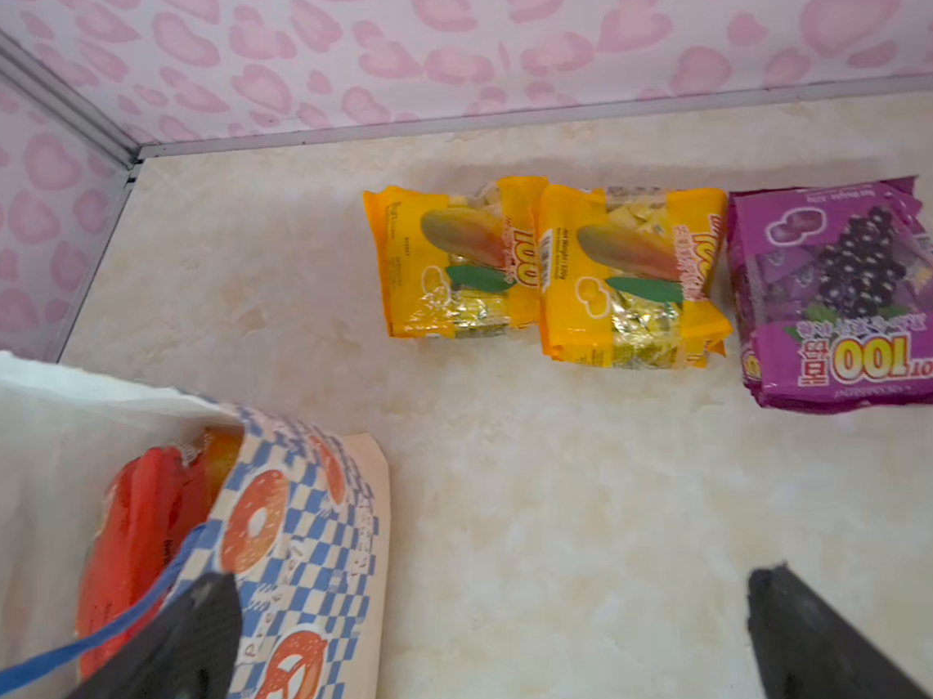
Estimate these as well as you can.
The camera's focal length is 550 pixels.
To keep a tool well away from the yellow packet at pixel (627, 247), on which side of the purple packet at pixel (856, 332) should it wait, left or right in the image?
Right

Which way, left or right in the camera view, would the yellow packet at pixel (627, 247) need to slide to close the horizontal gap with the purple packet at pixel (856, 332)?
Right

